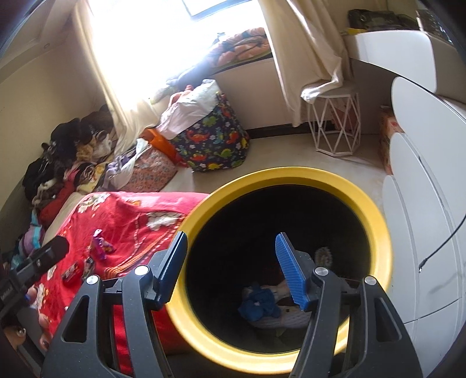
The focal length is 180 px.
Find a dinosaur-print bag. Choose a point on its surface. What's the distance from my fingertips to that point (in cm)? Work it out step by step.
Where the fingertips would meet: at (233, 240), depth ≈ 12.9 cm
Dinosaur-print bag: at (215, 142), depth ≈ 112.9 cm
Ahead = object depth - fingertip depth = 112.9 - 12.9 = 100.0 cm
Right of the fingertips ≈ -10.5 cm
Down from the fingertips ≈ -35.2 cm
Distance = √(ahead² + right² + down²) = √(100.0² + (-10.5)² + (-35.2)²) = 106.5 cm
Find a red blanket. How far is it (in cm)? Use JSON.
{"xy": [139, 223], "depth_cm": 32.3}
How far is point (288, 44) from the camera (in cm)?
73.5
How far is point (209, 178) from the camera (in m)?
1.316
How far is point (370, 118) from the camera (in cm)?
86.9
